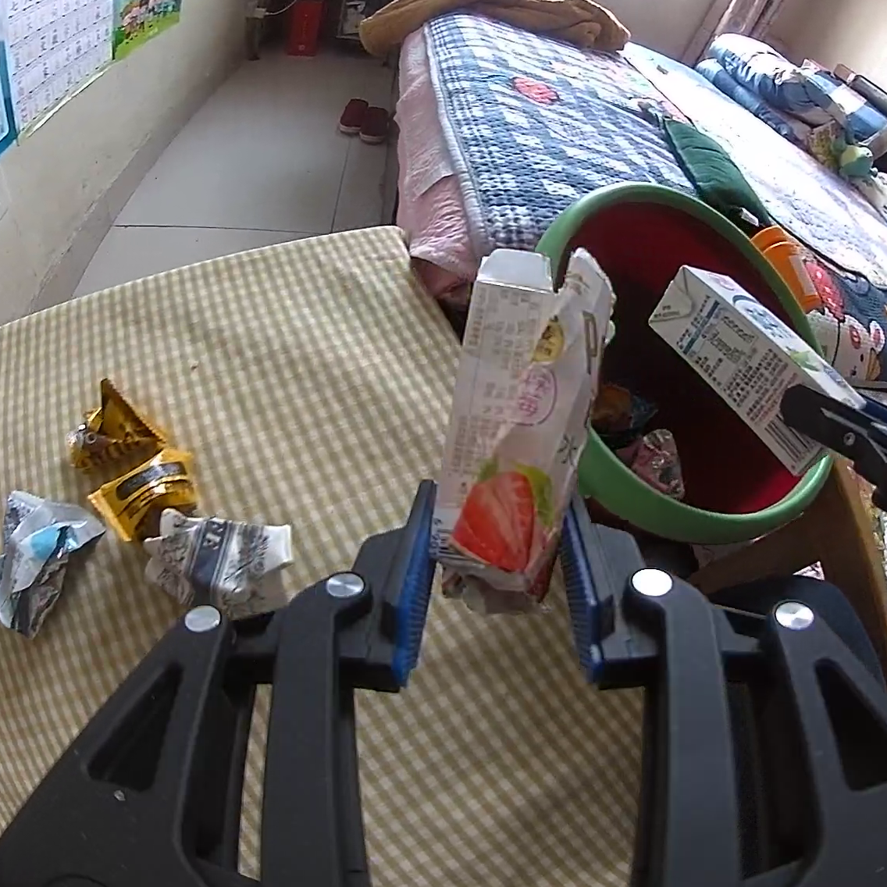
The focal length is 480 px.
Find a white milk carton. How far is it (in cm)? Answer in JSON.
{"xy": [709, 318], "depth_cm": 20.8}
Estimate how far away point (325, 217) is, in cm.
106.7
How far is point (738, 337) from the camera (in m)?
0.195
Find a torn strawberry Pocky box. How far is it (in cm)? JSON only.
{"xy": [527, 378], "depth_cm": 9.7}
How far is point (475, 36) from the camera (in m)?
0.813
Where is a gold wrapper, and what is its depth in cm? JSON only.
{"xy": [133, 501], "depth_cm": 17.6}
